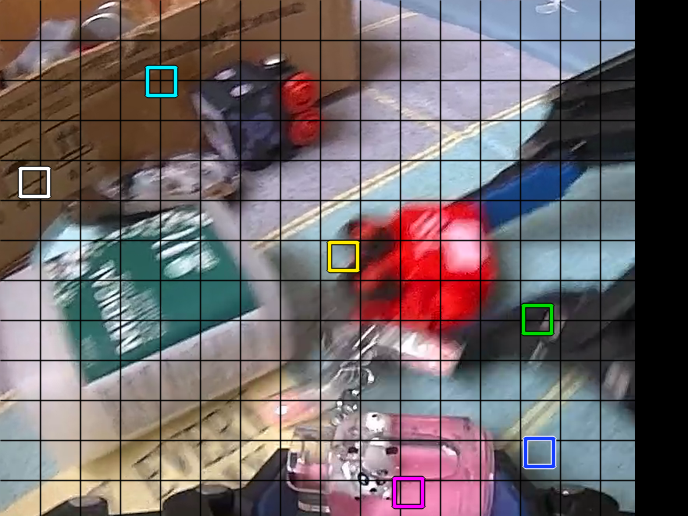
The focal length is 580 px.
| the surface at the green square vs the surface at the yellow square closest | surface at the green square |
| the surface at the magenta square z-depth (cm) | 13 |
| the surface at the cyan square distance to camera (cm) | 24 |
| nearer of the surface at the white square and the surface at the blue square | surface at the blue square |
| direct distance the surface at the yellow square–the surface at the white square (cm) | 13 |
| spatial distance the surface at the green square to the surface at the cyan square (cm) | 19 |
